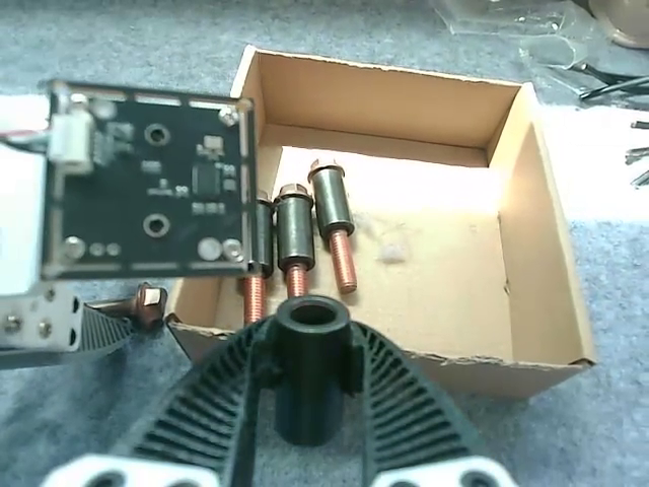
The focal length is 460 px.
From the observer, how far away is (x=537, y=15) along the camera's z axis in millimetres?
378

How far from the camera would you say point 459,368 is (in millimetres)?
166

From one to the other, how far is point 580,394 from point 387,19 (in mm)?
290

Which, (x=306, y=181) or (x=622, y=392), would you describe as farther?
(x=306, y=181)

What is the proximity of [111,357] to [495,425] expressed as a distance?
0.166 meters

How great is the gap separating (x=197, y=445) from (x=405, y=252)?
0.171 metres

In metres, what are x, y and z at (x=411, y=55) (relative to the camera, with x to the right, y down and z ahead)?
(0.054, -0.137, 0.332)

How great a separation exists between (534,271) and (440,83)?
0.111 m

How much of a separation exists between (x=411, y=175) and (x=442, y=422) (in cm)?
19.4

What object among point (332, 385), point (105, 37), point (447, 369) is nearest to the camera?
point (332, 385)

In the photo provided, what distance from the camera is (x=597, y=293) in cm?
23.8

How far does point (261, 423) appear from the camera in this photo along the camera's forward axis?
0.613ft

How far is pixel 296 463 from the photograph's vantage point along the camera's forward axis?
0.592 ft

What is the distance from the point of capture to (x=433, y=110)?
260mm

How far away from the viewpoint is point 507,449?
19.1 centimetres

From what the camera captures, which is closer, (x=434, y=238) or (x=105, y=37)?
(x=434, y=238)

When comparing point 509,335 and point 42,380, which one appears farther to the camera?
point 509,335

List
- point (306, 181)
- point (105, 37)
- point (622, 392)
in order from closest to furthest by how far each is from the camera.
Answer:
point (622, 392) < point (306, 181) < point (105, 37)

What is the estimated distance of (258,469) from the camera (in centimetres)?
17.8

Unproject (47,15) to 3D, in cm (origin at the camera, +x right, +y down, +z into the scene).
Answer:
(-20.0, -15.8, 31.4)

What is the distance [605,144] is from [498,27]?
0.428 feet

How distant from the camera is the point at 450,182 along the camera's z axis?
10.45 inches

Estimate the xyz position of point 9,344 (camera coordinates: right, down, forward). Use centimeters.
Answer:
(-8.7, 2.7, 12.2)
